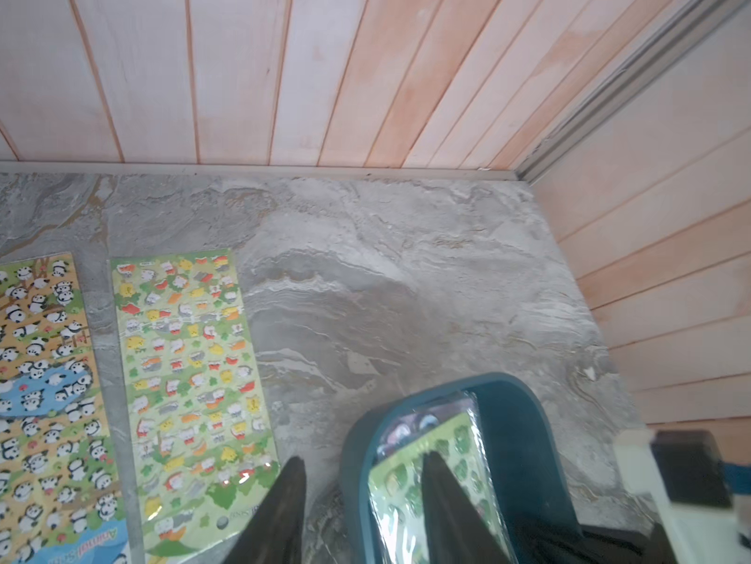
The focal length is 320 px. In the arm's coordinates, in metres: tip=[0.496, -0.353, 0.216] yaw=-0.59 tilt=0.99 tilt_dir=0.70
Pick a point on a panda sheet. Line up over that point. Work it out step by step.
Panda sheet: pixel (3, 400)
Spot straight below the gripper: (272, 461)
Gap right in the picture ≈ -0.178 m
Gap up in the picture ≈ 0.035 m
Picture right, in the arm's axes = (cos(yaw), sin(yaw)) = (cos(-0.59), sin(-0.59)) = (0.831, -0.556)
Picture up, in the arm's axes = (-sin(yaw), cos(yaw)) = (0.556, 0.831)
Move = gap right × picture right + gap up × picture up = -0.178 × (0.831, -0.556) + 0.035 × (0.556, 0.831) = (-0.128, 0.128) m
Goal = tip + move = (0.496, -0.353) + (-0.128, 0.128) = (0.368, -0.225) m
Length of the move = √((-0.128)² + 0.128²) = 0.181 m
Lined up to begin with (within 0.02 m)? 0.181 ≥ 0.02, so no
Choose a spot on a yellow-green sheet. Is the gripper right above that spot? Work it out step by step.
Yellow-green sheet: pixel (190, 379)
Spot straight below the gripper: (272, 461)
Gap right in the picture ≈ -0.072 m
Gap up in the picture ≈ 0.055 m
Picture right, in the arm's axes = (cos(yaw), sin(yaw)) = (cos(-0.59), sin(-0.59)) = (0.831, -0.556)
Picture up, in the arm's axes = (-sin(yaw), cos(yaw)) = (0.556, 0.831)
Move = gap right × picture right + gap up × picture up = -0.072 × (0.831, -0.556) + 0.055 × (0.556, 0.831) = (-0.029, 0.086) m
Goal = tip + move = (0.496, -0.353) + (-0.029, 0.086) = (0.467, -0.267) m
Length of the move = √((-0.029)² + 0.086²) = 0.091 m
Lined up (within 0.02 m)? 0.091 ≥ 0.02, so no
